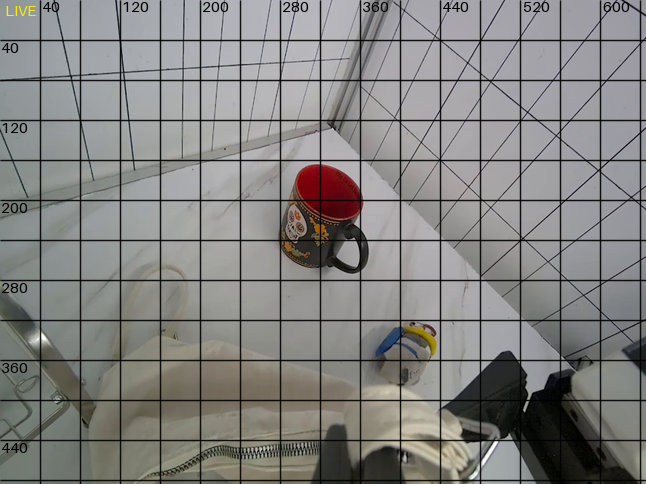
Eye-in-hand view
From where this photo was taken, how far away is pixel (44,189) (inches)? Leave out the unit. 18.1
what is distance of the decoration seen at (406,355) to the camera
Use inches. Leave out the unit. 17.0
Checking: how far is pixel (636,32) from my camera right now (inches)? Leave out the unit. 16.6
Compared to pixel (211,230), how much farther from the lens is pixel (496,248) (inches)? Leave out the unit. 5.8
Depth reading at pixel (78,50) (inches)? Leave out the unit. 14.9
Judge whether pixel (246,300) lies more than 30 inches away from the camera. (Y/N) N
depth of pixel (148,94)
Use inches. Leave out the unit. 18.4
